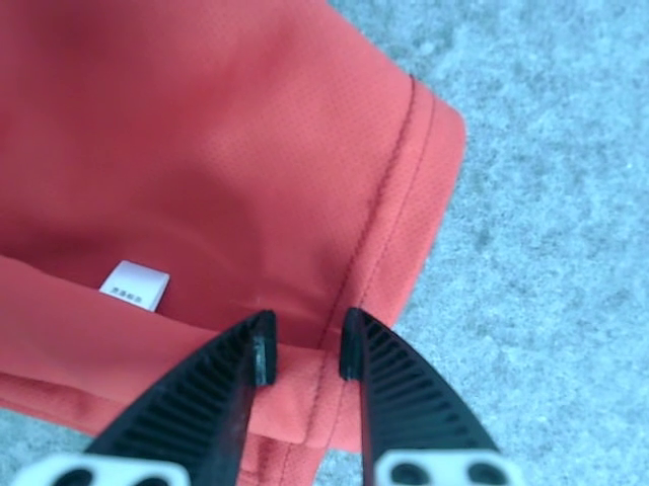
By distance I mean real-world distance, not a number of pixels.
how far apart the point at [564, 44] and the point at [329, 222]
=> 0.089 m
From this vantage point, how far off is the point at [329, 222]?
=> 0.132 m
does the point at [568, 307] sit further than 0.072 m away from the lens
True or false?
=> true
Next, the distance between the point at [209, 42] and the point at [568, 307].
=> 0.136 m
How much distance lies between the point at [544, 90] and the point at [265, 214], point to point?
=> 0.093 m
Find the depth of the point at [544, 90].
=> 0.141 m
